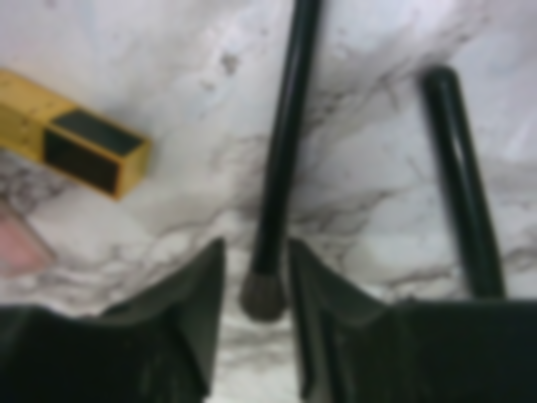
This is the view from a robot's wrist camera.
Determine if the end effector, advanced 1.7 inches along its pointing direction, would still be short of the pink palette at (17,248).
No
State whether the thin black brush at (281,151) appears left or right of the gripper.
Right
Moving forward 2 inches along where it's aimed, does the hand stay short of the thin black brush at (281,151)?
No
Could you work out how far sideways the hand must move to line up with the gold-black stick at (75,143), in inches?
Left by 2.9 inches
